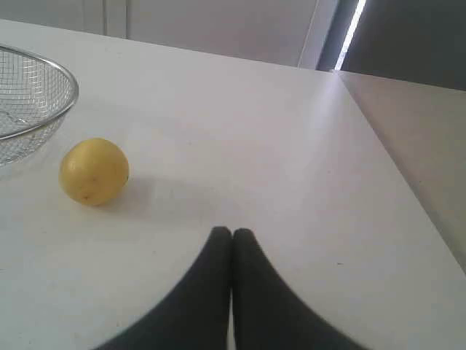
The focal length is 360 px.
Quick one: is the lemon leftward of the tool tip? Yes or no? yes
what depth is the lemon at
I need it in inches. 12.3
